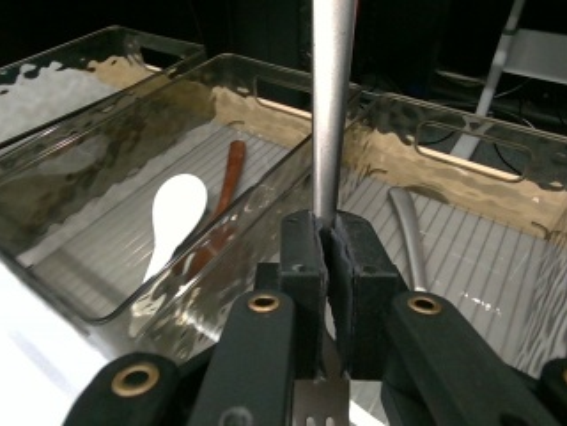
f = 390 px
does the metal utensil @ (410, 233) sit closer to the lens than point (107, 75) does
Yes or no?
Yes
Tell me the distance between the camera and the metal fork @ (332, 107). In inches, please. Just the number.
3.3
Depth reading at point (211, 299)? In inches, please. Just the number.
8.8
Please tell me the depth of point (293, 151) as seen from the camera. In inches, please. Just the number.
10.0
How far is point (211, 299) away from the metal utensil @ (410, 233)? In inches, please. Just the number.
6.3
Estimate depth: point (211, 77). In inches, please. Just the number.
15.2
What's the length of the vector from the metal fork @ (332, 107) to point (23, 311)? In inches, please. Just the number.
11.0
